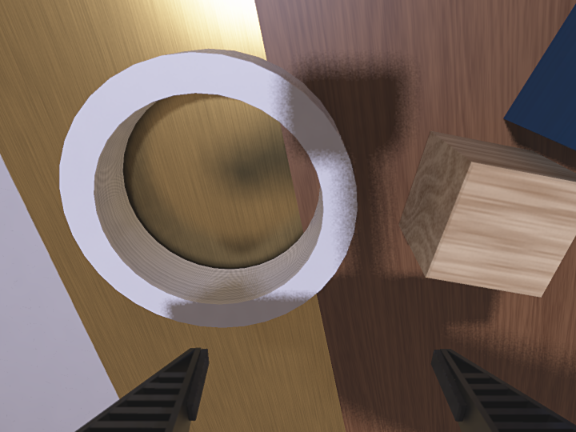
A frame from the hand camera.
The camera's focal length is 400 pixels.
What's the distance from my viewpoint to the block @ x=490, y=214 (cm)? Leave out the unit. 11.5
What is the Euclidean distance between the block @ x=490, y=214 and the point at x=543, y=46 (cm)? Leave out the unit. 6.3
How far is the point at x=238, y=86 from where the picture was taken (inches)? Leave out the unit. 4.6
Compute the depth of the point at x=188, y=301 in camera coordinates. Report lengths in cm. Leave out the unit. 14.9
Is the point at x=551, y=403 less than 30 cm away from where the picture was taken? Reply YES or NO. YES
